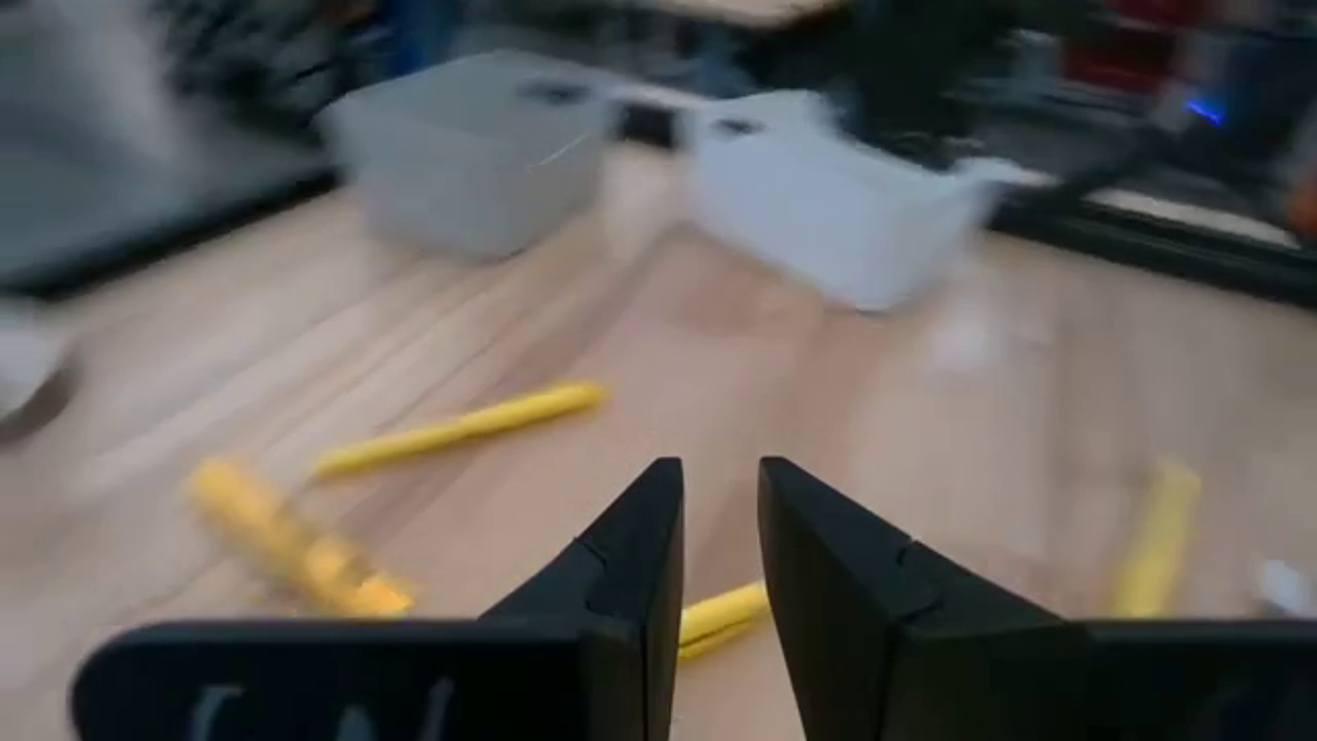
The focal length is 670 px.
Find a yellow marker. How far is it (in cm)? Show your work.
Location: (568, 398)
Endpoints: (312, 470), (601, 388)
Size in pixels = sqrt((601 - 312)^2 + (470 - 388)^2) = 300 px
True size: about 13.7 cm
Depth = focal length * true size / size in pixels = 670 * 13.7 / 300 = 30.6 cm
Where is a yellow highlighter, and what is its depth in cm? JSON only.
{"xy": [1149, 575], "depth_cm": 27.5}
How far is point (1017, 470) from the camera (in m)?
0.334
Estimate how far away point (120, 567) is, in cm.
24.8
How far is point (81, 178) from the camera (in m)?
2.458
